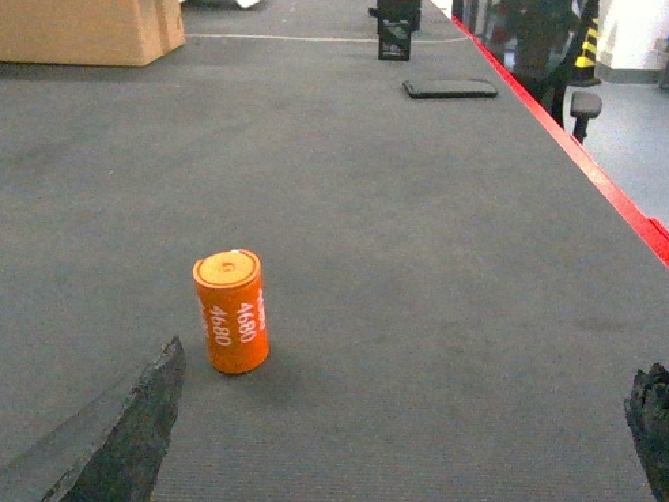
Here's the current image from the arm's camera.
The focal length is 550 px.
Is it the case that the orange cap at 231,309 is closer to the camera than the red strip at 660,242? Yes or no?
yes
